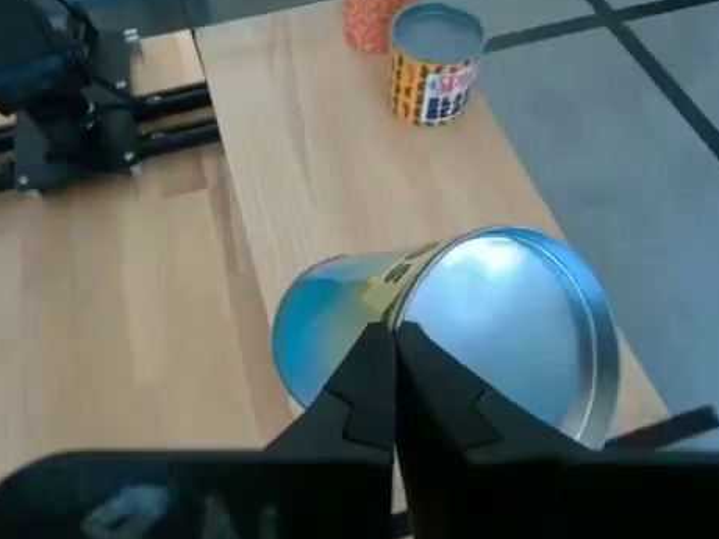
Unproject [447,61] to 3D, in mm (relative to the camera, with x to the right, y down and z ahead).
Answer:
(56, -133, 321)

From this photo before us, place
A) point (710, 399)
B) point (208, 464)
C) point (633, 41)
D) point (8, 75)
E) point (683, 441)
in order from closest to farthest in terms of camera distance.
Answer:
point (208, 464)
point (683, 441)
point (8, 75)
point (710, 399)
point (633, 41)

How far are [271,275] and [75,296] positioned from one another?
0.26m

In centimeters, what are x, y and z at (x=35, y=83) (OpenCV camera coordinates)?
(-27.7, -15.8, 41.3)

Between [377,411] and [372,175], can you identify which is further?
[372,175]

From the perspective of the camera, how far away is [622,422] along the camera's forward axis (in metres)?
0.27

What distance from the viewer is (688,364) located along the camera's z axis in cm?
132.4

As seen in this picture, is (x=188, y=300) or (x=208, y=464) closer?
(x=208, y=464)

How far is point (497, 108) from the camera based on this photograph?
1735 millimetres

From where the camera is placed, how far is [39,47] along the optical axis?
396 millimetres

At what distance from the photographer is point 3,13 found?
0.38 metres

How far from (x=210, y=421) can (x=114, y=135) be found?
31.2cm

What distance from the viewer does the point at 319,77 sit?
390 mm

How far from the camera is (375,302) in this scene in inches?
4.91

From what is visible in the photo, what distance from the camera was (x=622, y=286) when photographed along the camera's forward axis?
1424mm

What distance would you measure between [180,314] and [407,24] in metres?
0.31

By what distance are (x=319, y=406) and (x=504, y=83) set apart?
1.93m

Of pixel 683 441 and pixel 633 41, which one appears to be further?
pixel 633 41

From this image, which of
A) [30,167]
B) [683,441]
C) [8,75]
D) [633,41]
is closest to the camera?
[683,441]

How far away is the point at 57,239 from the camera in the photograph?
489mm

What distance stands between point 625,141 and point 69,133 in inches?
66.35

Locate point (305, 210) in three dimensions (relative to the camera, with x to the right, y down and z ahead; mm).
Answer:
(-36, -40, 334)

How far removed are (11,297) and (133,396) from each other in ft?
0.54
